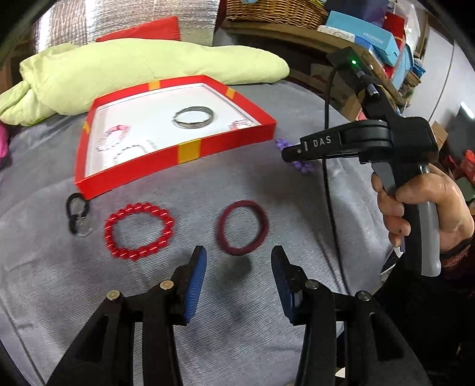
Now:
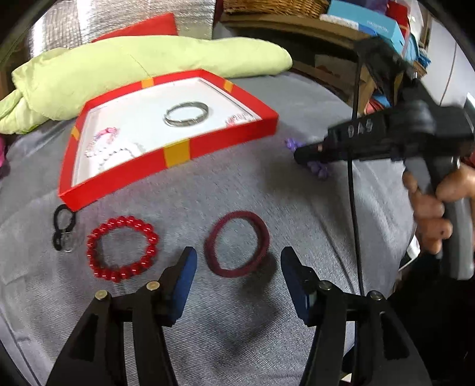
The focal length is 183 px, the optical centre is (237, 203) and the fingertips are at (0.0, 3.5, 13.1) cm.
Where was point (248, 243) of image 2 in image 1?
[251, 227]
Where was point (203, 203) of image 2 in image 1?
[212, 194]
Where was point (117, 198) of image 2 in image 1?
[134, 187]
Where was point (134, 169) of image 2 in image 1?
[148, 164]
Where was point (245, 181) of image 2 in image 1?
[247, 177]
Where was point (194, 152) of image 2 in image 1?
[203, 151]
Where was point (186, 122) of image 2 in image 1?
[194, 124]
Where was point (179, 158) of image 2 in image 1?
[189, 155]
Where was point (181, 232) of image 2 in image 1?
[194, 218]
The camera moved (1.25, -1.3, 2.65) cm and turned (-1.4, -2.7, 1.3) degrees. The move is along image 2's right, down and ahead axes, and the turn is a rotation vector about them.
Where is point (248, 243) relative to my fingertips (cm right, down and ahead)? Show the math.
Match in image 1: (251, 227)
Lens distortion: small
Without the rotation = (251, 227) rotated by (1.4, 2.7, -1.3) degrees = (260, 222)
Disparity in y = 222 − 243 = -21 px
Pixels from centre = 222 − 203 = 19 px
Depth = (focal length × move down − pixels from centre × move ahead) / disparity = (183 × (-1.3) − 19 × 2.65) / (-21) = (-237.9 − 50.35) / (-21) = -288.25 / (-21) = 13.7 cm
Right of the camera = (x − centre x) × depth / focal length = (248 − 237) × 13.7 / 183 = 0.8 cm
Down from the camera = (y − centre y) × depth / focal length = (243 − 203) × 13.7 / 183 = 3.0 cm
Offset = (right, down, depth) − fingertips = (0.8, 3.0, 13.7) − (0.0, 3.5, 13.1) = (0.8, -0.5, 0.6) cm
Would the fingertips close on that exact spot? maybe
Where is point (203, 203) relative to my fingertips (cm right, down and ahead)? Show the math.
Match in image 1: (212, 194)
Lens distortion: small
Without the rotation = (212, 194) rotated by (1.4, 2.7, -1.3) degrees = (220, 190)
Disparity in x = 220 − 203 = 17 px
Pixels from centre = 220 − 237 = -17 px
Depth = (focal length × move right − pixels from centre × move ahead) / disparity = (183 × 1.25 − (-17) × 2.65) / 17 = (228.75 − (-45.05)) / 17 = 273.8 / 17 = 16.1 cm
Right of the camera = (x − centre x) × depth / focal length = (203 − 237) × 16.1 / 183 = -3.0 cm
Down from the camera = (y − centre y) × depth / focal length = (203 − 203) × 16.1 / 183 = 0.0 cm
Offset = (right, down, depth) − fingertips = (-3.0, 0.0, 16.1) − (0.0, 3.5, 13.1) = (-3.0, -3.5, 3.0) cm
Would the fingertips close on that exact spot? no
